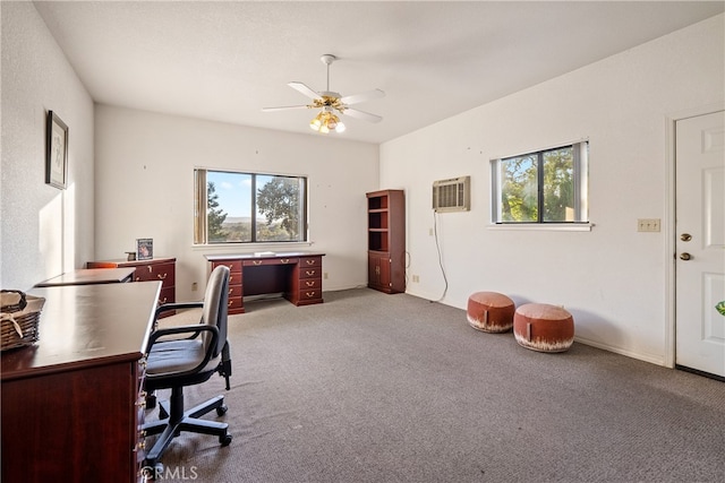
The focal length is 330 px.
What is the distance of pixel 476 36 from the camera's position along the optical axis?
2.77 meters

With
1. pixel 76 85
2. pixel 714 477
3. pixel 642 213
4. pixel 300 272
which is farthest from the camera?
pixel 300 272

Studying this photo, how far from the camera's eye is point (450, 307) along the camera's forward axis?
4.84 metres

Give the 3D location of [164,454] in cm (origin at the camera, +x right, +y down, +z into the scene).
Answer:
(-104, 112, 174)

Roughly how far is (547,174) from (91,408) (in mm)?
4259

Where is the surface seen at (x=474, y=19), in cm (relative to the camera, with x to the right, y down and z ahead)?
(86, -171, 254)

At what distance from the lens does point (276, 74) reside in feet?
11.2

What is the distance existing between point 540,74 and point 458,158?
1508 mm

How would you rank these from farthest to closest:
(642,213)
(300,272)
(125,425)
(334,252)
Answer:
(334,252)
(300,272)
(642,213)
(125,425)

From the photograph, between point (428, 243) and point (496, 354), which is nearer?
point (496, 354)

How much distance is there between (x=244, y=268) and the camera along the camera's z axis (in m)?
5.12

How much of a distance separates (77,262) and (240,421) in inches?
115

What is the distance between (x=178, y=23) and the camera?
258cm

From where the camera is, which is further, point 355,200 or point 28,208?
point 355,200

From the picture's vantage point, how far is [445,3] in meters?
2.36

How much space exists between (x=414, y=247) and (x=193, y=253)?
348 cm

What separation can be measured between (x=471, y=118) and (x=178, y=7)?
355 centimetres

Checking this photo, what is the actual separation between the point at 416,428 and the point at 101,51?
4036 mm

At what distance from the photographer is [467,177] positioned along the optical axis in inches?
181

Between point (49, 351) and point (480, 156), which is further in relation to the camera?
point (480, 156)

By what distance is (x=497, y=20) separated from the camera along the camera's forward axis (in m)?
2.56

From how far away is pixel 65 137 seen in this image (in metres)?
3.01

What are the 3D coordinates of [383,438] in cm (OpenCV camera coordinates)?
(12, 110, 185)
